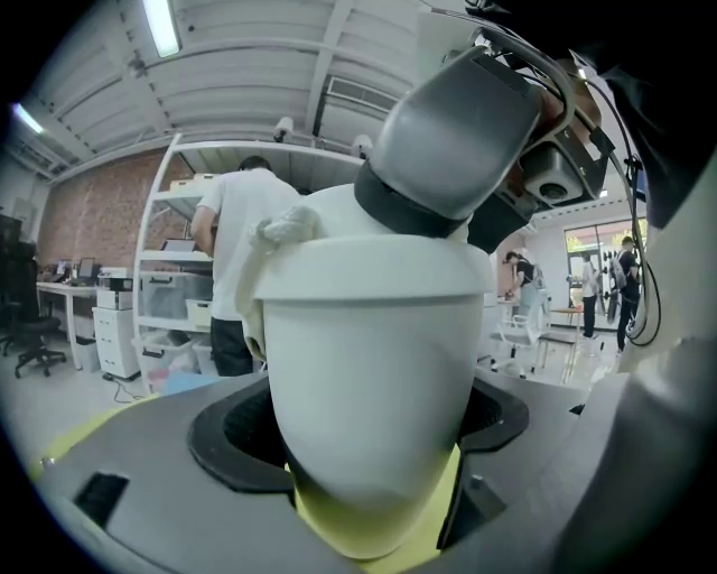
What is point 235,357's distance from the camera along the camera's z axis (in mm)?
548

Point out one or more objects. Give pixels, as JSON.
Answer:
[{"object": "bottle", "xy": [370, 382]}]

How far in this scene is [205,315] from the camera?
0.76 meters
